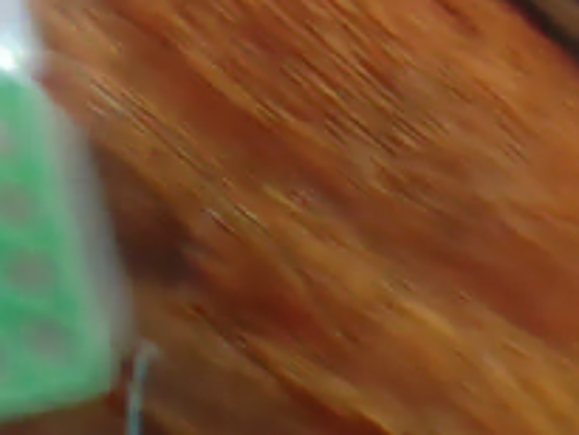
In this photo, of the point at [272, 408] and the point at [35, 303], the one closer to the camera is the point at [35, 303].
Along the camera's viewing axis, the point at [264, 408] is 472 millimeters out.
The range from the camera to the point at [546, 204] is 474 millimeters.
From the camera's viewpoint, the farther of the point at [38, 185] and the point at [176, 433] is the point at [176, 433].
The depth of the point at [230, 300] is 472 millimeters.
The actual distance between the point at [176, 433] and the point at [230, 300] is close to 53 millimeters.
